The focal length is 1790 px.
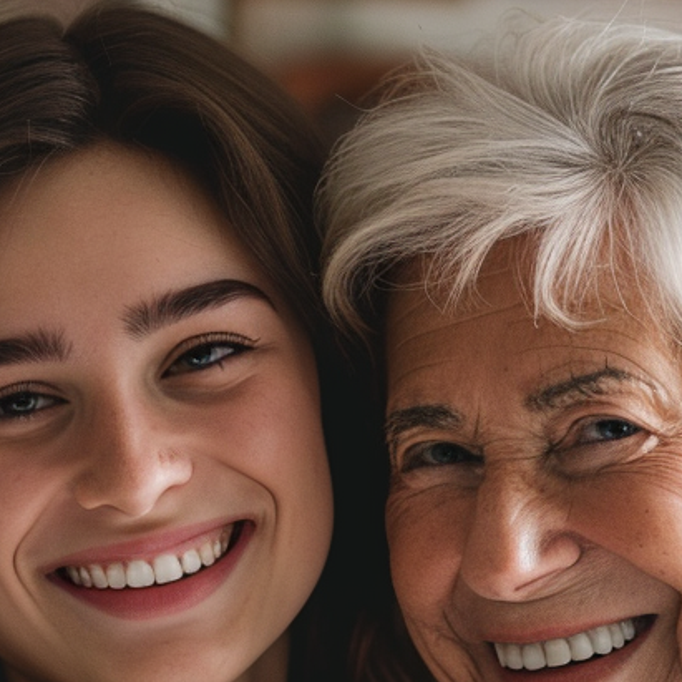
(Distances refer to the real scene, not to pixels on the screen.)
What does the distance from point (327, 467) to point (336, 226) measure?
0.65 feet

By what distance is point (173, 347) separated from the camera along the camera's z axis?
1.41m

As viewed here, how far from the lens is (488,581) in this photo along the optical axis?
53.0 inches

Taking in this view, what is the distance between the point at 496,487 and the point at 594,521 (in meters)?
0.08

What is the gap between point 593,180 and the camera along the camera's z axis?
1388 mm

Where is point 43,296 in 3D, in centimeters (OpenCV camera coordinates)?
(-23, -3, 138)

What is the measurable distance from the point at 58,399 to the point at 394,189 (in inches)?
12.3

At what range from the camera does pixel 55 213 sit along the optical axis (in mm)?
1410

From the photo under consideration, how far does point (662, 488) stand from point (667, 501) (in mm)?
11

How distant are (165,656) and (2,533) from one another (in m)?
0.16

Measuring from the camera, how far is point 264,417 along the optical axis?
1.42 meters

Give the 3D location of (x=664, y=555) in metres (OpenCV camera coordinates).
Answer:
(0.24, 0.16, 1.32)

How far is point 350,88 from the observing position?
3280 mm

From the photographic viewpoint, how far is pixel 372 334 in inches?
59.4

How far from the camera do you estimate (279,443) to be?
1428 millimetres

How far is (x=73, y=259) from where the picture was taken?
1390mm

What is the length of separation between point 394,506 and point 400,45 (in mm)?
2081

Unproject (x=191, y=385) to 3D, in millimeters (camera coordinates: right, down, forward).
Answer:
(-118, 36, 1423)
